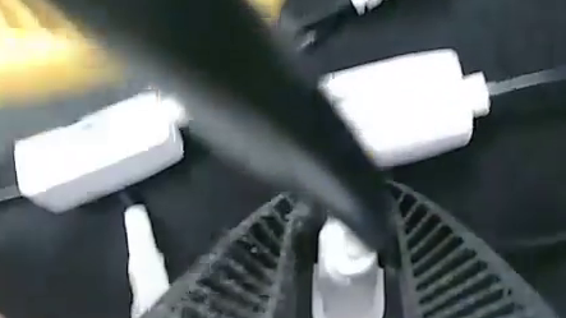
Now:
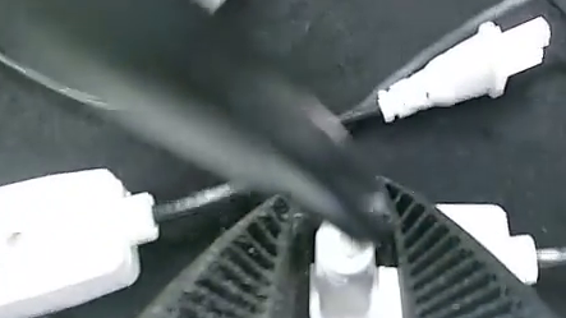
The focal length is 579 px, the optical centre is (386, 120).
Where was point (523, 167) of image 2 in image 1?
[473, 31]
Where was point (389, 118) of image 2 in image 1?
[360, 11]
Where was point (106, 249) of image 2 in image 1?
[157, 124]
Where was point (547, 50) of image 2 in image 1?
out of view
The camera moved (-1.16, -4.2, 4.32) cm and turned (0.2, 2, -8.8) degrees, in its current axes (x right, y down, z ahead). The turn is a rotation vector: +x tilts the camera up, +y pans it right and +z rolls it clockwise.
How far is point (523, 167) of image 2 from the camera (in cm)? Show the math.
Same point in image 1: (473, 31)
Lens distortion: small
Corrected for the turn = (473, 31) rotated by (-0.2, -2, 8.8) degrees = (465, 46)
Shift in y = 46 − 167 = -121 px
Pixels from centre = 46 − 120 = -74 px
Depth = (focal length × move down − pixels from centre × move ahead) ÷ shift = (579 × (-4.2) − (-74) × 4.32) ÷ (-121) = (-2431.8 − (-319.68)) ÷ (-121) = -2112.12 ÷ (-121) = 17.5 cm
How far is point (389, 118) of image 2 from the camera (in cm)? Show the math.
Same point in image 1: (360, 11)
Lens distortion: small
Corrected for the turn = (360, 11) rotated by (-0.2, -2, 8.8) degrees = (357, 9)
Shift in y = 9 − 118 = -109 px
Pixels from centre = 9 − 120 = -111 px
Depth = (focal length × move down − pixels from centre × move ahead) ÷ shift = (579 × (-4.2) − (-111) × 4.32) ÷ (-109) = (-2431.8 − (-479.52)) ÷ (-109) = -1952.28 ÷ (-109) = 17.9 cm
